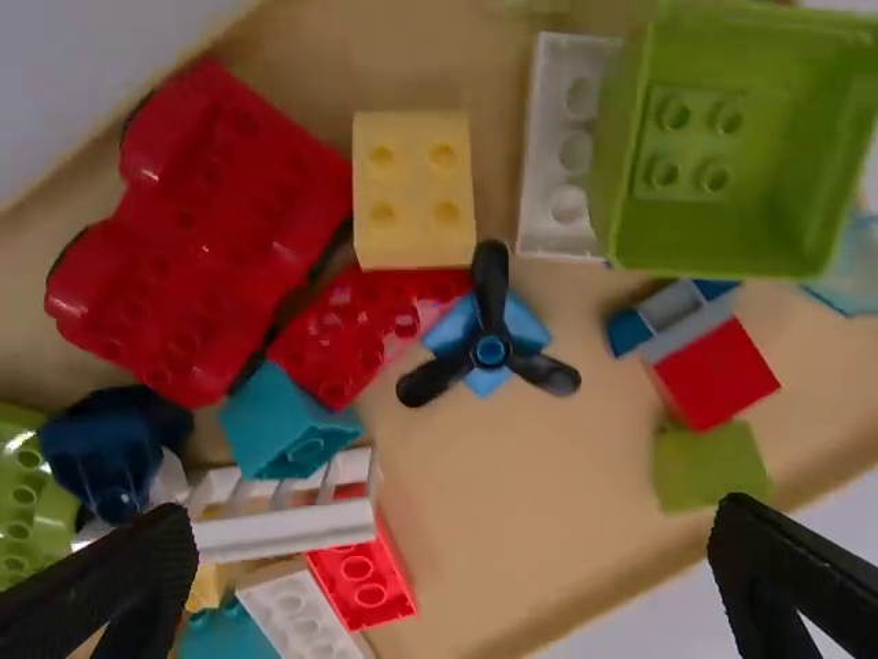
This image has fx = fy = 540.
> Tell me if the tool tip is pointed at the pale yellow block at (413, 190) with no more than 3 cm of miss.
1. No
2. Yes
1. No
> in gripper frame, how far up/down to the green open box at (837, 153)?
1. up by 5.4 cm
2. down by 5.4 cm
1. up by 5.4 cm
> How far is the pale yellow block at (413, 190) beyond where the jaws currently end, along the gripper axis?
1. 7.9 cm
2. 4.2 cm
1. 7.9 cm
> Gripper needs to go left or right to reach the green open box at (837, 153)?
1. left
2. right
2. right
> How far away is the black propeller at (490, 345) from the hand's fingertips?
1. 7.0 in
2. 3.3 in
2. 3.3 in
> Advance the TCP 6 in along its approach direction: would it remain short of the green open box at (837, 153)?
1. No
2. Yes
1. No
